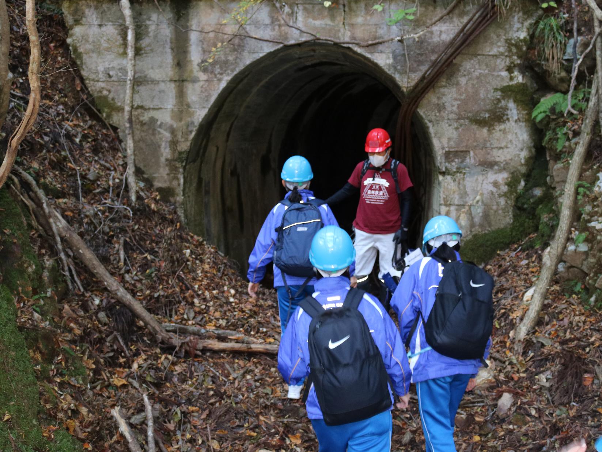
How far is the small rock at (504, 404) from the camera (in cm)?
468.4
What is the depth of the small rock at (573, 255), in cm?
562.1
